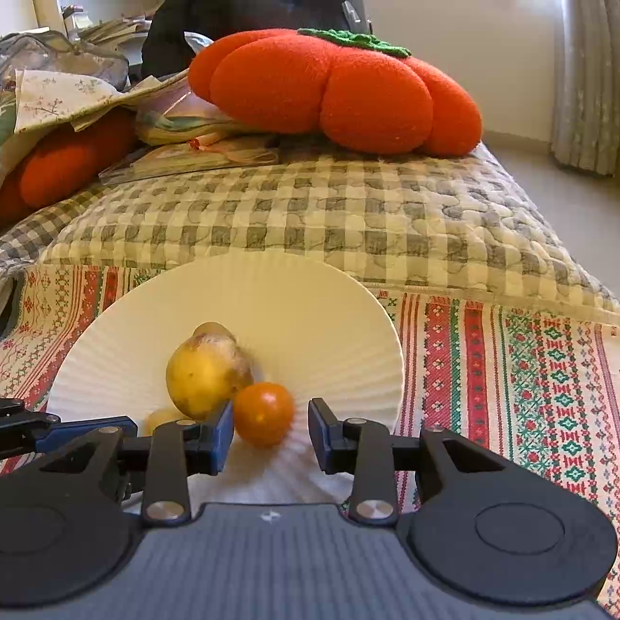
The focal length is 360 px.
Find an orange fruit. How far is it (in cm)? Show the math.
Position in the image: (263, 414)
Edges: (264, 382), (264, 448)
Apparent span = 448 - 382 = 66 px
Real span ~ 3.4 cm
Depth = focal length * real span / apparent span = 360 * 3.4 / 66 = 18.5 cm
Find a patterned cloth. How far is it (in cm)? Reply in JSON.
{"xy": [533, 381], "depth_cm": 18.9}
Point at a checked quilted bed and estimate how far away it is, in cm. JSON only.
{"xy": [319, 210], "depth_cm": 27.0}
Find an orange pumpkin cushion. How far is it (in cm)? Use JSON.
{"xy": [338, 90], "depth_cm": 27.6}
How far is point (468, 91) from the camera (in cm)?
143.8
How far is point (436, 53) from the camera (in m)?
1.36
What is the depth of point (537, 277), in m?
0.21
